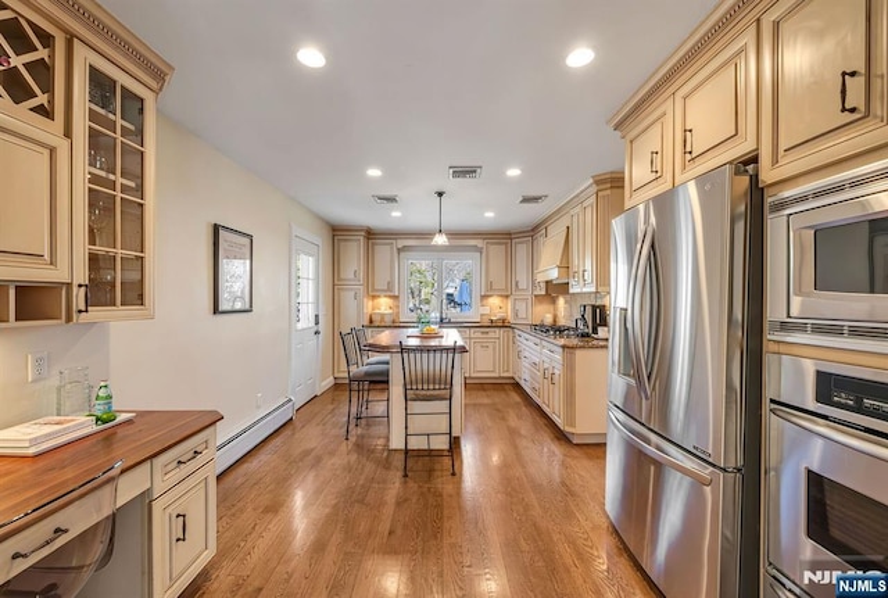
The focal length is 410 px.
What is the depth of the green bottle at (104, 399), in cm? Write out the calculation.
Opposite edges: (101, 380), (103, 413)
Actual span: about 14.9 cm
Apparent span = sqrt((103 - 101)^2 + (413 - 380)^2) = 33 px
Distance = focal length * actual span / apparent span = 410 * 14.9 / 33 = 185.1 cm
